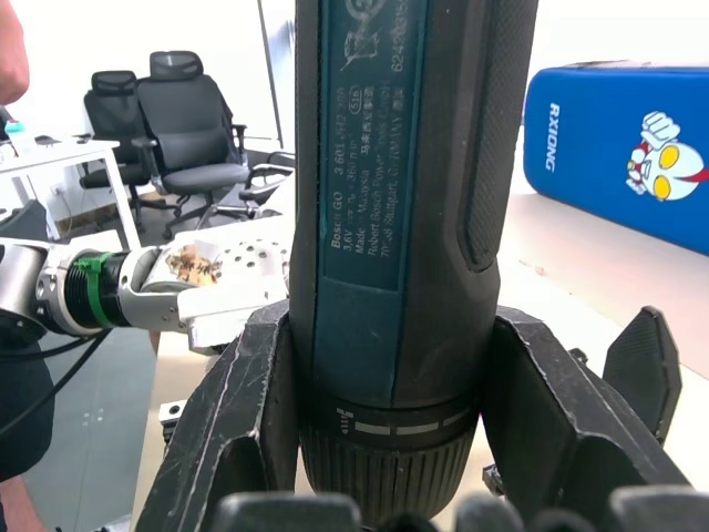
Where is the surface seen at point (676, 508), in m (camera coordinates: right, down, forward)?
(0.034, 0.026, 0.046)

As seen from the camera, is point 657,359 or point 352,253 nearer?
point 352,253

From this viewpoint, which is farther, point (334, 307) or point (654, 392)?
point (654, 392)

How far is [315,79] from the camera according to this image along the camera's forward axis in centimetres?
6.1

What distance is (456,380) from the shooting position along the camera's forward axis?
0.071 meters

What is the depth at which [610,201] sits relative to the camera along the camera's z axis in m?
0.529

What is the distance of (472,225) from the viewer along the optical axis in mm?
62

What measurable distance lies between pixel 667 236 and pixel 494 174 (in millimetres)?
522

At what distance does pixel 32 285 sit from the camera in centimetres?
29.9

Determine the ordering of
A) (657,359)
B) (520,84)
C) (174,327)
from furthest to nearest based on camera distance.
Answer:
1. (174,327)
2. (657,359)
3. (520,84)

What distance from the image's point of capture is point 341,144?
0.061 metres

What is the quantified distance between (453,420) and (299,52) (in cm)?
6.4

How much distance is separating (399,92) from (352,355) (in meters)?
0.039

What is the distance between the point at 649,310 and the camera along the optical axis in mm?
148

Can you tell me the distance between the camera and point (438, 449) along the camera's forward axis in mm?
76

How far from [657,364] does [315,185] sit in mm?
147

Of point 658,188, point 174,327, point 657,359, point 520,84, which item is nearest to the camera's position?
point 520,84

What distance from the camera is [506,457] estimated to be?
0.241ft

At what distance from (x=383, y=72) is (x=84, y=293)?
11.95 inches

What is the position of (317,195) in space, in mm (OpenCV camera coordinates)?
(-5, -10, 64)

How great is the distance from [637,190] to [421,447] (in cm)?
53.8

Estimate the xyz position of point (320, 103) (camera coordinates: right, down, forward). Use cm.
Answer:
(-0.5, -2.3, 6.2)

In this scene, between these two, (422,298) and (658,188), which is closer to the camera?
(422,298)
